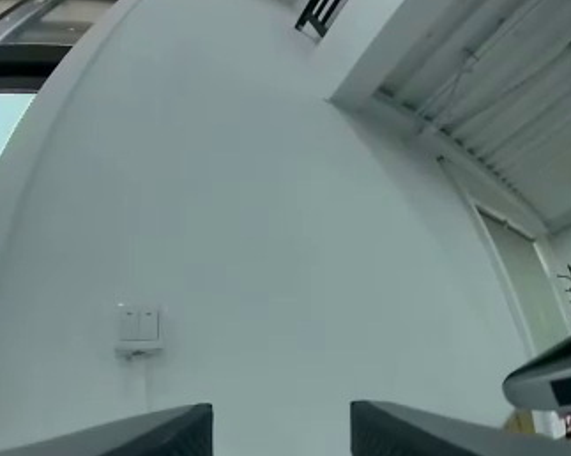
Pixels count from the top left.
Estimate depth: the surface at (152, 285). Report lengths in centimeters.
47.5
Depth to the wall switch located at (138, 326), please. Report lengths in centimeters.
39.9
What's the depth of the surface at (205, 76) in this frame (centimeters)?
97.5
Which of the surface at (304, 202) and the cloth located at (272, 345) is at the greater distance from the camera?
Can't see any cloth
